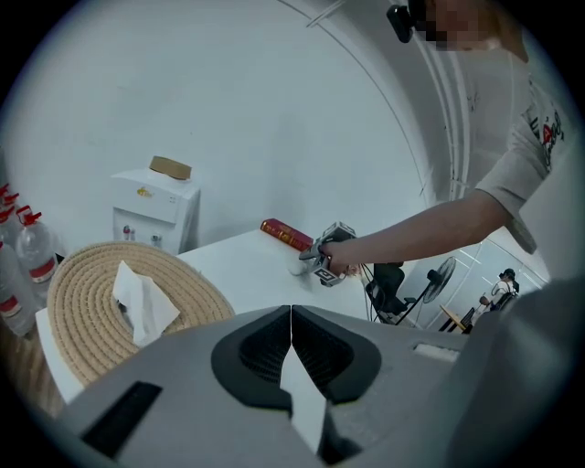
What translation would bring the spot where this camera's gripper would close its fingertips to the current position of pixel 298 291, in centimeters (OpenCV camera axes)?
(0.6, 11.5, 27.8)

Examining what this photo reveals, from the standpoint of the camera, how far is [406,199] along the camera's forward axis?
63.86 inches

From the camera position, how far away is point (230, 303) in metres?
0.24

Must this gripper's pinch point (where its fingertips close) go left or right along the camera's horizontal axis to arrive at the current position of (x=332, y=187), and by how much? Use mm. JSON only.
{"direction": "right", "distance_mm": 277}

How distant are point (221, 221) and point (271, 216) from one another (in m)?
0.30

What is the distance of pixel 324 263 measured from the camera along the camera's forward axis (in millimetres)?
329

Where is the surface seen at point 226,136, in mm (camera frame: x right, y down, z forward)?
(-335, -483, 567)

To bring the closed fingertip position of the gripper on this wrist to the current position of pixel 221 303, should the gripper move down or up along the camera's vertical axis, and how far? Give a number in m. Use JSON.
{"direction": "down", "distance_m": 0.027}

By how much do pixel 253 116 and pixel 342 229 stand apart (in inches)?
28.15

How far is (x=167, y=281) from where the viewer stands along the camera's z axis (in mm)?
120

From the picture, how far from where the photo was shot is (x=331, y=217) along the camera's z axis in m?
1.10

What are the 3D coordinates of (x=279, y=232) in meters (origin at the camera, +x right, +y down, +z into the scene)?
(-0.073, -0.005, 0.696)

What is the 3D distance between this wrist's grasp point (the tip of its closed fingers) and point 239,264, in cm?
30.7

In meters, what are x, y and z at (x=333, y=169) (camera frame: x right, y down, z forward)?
(0.280, -0.455, 0.912)

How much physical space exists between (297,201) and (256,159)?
367 mm

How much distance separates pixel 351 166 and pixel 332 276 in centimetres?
95.9

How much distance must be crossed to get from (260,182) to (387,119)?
1311 millimetres

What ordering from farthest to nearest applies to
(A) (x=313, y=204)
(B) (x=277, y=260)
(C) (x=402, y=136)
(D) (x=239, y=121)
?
(C) (x=402, y=136), (A) (x=313, y=204), (D) (x=239, y=121), (B) (x=277, y=260)

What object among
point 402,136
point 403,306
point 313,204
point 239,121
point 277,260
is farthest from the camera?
point 403,306

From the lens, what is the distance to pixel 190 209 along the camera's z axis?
0.48m

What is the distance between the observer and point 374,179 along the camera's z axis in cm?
114.6

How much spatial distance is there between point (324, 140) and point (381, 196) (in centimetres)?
91.8

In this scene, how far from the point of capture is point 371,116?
2.763 ft

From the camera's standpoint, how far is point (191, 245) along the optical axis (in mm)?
723

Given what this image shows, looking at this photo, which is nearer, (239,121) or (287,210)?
(239,121)

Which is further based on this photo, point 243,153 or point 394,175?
point 394,175

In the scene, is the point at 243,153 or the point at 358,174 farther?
the point at 358,174
